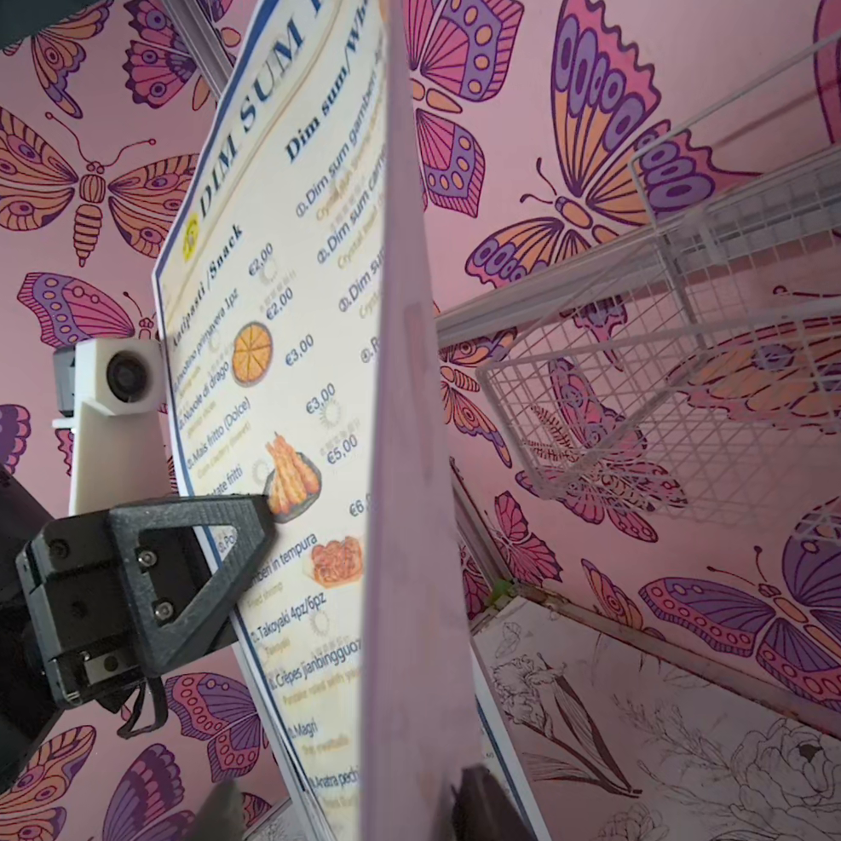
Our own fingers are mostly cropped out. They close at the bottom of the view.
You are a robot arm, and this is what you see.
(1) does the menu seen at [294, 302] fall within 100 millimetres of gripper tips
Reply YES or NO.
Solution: NO
